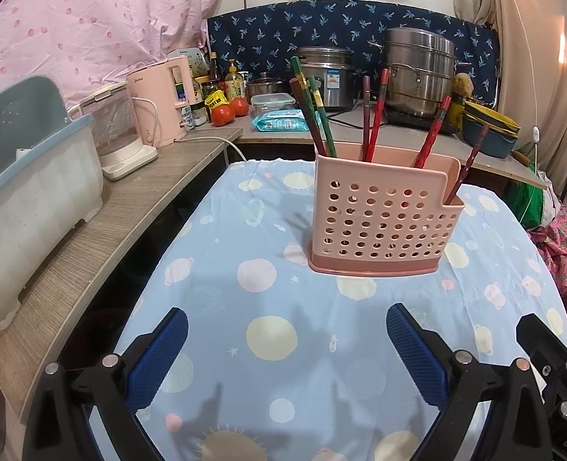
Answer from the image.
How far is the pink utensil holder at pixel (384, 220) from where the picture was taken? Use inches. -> 9.6
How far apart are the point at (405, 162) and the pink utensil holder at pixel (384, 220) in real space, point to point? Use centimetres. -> 8.3
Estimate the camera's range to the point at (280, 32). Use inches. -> 34.5
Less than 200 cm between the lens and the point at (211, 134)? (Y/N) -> Y
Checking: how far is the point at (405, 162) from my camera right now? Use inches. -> 10.3
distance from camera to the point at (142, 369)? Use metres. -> 0.063
